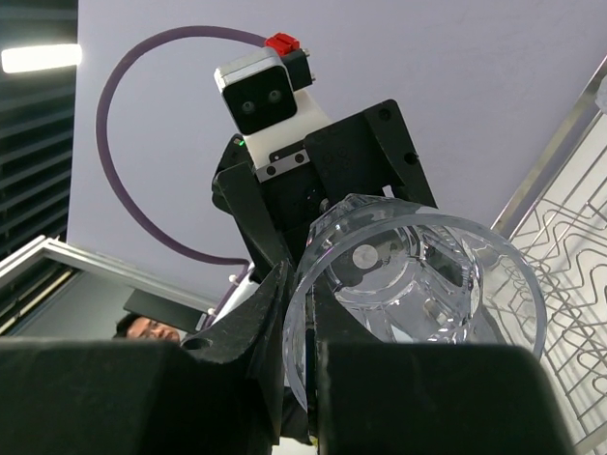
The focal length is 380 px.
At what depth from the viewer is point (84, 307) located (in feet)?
10.295

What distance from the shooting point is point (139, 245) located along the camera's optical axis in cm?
85.8

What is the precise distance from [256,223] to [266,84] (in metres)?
0.084

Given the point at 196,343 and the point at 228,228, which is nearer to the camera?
the point at 196,343

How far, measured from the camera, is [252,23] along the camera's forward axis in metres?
0.602

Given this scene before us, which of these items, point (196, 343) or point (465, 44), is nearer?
point (196, 343)

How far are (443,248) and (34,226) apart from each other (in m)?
3.685

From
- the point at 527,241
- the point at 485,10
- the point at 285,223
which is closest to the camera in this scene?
the point at 285,223

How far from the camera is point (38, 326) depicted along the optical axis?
3.013 metres

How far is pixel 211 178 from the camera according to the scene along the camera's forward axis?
74.5cm

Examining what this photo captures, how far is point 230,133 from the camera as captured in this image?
0.694 metres

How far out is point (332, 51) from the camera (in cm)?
60.7

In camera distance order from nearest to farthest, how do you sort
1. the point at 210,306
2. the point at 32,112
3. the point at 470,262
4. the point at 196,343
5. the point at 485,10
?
the point at 196,343 < the point at 470,262 < the point at 485,10 < the point at 210,306 < the point at 32,112

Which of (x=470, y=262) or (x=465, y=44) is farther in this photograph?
(x=465, y=44)

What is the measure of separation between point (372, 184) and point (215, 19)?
1.745 feet

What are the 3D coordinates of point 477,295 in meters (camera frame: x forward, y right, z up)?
(0.145, 0.067, -0.026)

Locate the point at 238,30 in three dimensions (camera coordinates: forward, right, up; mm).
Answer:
(609, -106, 319)

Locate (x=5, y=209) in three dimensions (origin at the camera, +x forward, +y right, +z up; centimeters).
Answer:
(267.8, -209.4, 12.9)

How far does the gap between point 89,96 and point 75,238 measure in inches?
13.55

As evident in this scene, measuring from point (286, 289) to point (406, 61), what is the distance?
582 mm

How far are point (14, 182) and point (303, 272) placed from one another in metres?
3.221

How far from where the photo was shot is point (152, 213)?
80.9cm

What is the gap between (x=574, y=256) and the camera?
0.513m
